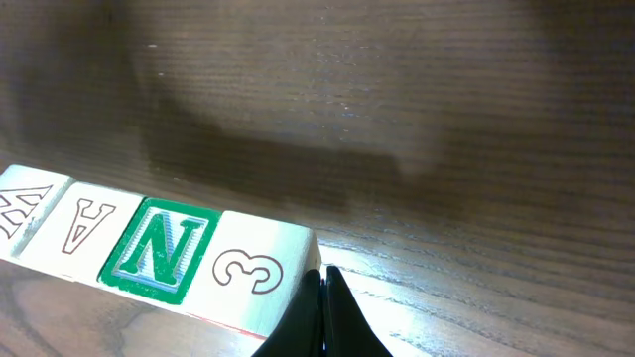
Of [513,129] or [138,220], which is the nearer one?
[138,220]

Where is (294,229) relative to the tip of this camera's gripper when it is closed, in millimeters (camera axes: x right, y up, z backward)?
(-6, 20, 1)

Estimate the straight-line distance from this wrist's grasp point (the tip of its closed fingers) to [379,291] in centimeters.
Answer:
5.8

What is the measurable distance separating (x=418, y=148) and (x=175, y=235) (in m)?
0.100

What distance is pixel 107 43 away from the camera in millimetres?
187

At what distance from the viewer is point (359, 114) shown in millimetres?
144

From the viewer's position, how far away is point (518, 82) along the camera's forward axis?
0.413 ft

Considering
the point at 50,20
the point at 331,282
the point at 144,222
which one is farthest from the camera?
the point at 50,20

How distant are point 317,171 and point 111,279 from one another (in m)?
0.089

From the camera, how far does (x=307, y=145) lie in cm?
15.1

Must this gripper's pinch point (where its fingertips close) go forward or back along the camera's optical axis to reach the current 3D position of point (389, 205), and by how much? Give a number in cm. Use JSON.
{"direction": "forward", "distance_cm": 4.6}

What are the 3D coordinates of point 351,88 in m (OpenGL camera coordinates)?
(0.017, 0.040, -0.145)

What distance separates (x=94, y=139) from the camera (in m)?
0.190

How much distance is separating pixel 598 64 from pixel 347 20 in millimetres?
99

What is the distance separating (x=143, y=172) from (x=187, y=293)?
11.6 centimetres

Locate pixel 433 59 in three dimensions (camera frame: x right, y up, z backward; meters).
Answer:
(0.050, 0.049, -0.135)

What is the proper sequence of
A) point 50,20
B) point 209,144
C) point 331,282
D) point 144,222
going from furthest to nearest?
point 50,20, point 209,144, point 144,222, point 331,282

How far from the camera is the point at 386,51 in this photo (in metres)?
0.141

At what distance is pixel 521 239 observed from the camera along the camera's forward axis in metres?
0.126

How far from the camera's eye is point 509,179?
12.7 cm

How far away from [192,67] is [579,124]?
17.6 centimetres

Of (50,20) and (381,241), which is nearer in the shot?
(381,241)

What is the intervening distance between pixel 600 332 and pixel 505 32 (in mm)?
120

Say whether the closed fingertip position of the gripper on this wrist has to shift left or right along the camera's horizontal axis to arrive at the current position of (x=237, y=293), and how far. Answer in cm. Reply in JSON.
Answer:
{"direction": "left", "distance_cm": 2.0}

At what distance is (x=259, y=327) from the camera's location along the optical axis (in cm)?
8.1

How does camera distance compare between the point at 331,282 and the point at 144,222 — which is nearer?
the point at 331,282

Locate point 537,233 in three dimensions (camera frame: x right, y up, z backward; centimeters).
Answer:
(8.7, -2.2, -12.4)
